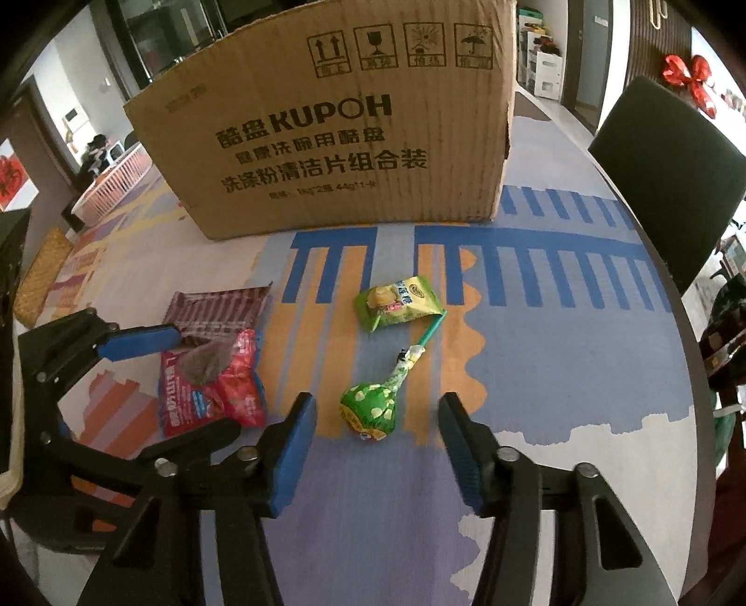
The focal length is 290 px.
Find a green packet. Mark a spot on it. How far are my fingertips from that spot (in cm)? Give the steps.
Where the fingertips would meet: pixel (379, 400), depth: about 12.9 cm
Green packet: pixel (408, 299), depth: about 14.2 cm
Ahead = object depth - fingertip depth = 14.2 - 12.9 = 1.3 cm
Right of the fingertips: about 1.4 cm
Down from the fingertips: about -4.7 cm
Straight-line distance = sqrt(ahead^2 + right^2 + down^2) = sqrt(1.3^2 + 1.4^2 + (-4.7)^2) = 5.1 cm
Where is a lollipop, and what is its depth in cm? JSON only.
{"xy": [366, 404], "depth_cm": 11.0}
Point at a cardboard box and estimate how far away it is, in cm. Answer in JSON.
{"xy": [330, 112], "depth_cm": 11.5}
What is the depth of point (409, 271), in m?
0.167
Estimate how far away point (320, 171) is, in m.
0.151
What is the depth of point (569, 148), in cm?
22.4
